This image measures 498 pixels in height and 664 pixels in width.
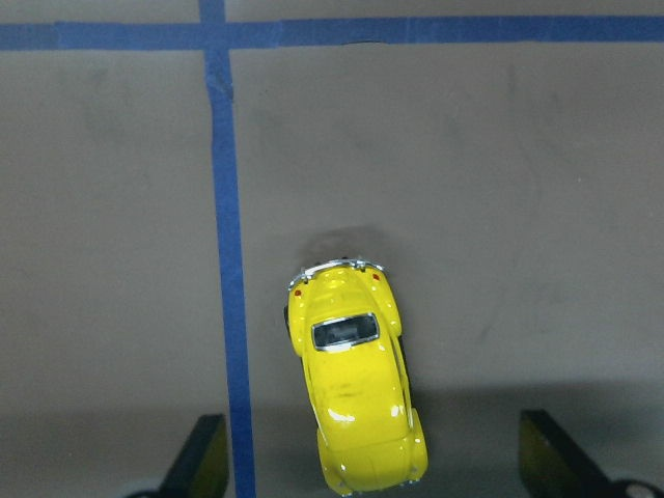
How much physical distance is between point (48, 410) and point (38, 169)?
113 millimetres

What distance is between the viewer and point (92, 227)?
0.681 feet

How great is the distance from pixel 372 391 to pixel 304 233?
7.2 centimetres

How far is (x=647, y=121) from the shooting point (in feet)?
0.662

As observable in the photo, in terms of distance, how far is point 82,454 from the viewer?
0.231 m

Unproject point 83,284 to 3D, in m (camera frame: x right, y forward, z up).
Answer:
(-0.113, 0.213, -0.017)

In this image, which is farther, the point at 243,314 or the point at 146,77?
the point at 243,314

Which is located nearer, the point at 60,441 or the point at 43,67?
the point at 43,67

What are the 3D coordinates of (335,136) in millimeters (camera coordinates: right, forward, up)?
(-1, 201, 46)

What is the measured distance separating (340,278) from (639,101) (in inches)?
5.72

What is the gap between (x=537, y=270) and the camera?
0.215m

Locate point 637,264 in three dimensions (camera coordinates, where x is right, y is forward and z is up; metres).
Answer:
(0.135, 0.215, -0.008)

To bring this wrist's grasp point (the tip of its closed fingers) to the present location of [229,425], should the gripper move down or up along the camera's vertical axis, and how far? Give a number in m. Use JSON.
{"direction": "down", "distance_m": 0.026}

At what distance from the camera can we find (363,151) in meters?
0.202

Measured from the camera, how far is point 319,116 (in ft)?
0.653

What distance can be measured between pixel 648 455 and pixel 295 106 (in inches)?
9.45

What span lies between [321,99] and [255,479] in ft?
0.600

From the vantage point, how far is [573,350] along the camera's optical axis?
0.224 metres

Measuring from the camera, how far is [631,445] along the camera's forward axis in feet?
0.773

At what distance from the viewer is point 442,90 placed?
19.8 cm

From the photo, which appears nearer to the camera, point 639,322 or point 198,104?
point 198,104

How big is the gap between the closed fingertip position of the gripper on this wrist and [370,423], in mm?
26

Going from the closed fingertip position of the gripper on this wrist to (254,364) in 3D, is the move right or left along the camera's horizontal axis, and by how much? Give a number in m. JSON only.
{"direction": "left", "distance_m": 0.050}

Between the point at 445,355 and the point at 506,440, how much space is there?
0.055 m

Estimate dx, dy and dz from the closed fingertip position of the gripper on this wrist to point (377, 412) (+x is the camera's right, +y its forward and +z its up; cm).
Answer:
(0.4, 2.4, -0.4)
